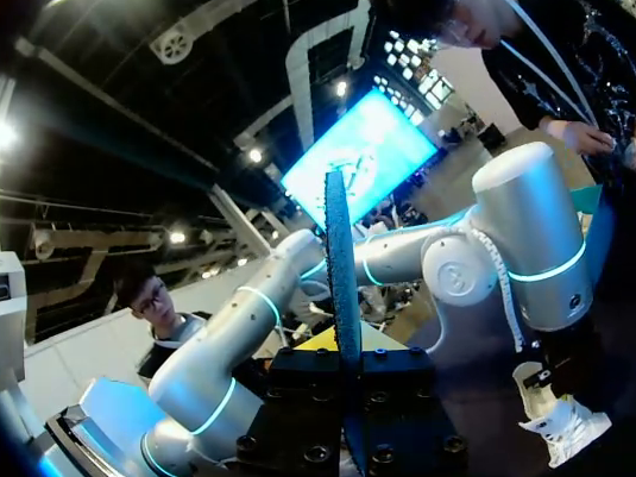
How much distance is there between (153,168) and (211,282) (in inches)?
113.73

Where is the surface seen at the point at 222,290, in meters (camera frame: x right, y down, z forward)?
(-2.205, 1.190, 5.388)

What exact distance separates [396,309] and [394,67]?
680.6 cm

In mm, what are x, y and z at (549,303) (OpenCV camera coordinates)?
(216, 66, 155)

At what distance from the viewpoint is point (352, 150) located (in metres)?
1.694

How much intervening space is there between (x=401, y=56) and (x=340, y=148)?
20.235ft

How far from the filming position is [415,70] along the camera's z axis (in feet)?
17.932

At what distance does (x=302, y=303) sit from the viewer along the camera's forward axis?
125.64 inches

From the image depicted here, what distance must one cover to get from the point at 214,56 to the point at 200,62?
31.1 cm

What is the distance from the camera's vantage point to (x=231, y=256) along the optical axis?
7726 mm

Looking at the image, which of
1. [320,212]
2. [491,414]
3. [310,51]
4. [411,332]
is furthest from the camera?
[310,51]

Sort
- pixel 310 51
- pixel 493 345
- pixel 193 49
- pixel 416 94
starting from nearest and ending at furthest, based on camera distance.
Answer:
pixel 493 345 < pixel 193 49 < pixel 310 51 < pixel 416 94

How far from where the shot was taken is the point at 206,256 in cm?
747.8

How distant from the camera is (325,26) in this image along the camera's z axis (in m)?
4.268

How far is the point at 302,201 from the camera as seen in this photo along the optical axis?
1911 mm

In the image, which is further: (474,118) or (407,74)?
(407,74)

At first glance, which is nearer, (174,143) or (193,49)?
(193,49)

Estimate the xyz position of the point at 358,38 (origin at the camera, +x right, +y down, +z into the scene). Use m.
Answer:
(0.858, -5.284, 5.021)

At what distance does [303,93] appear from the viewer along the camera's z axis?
5939 millimetres

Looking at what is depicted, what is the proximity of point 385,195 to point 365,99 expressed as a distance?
28.27 inches

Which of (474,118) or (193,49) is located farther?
(474,118)

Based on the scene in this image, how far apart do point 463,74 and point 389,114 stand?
16.406 ft

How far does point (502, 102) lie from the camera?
3916 mm
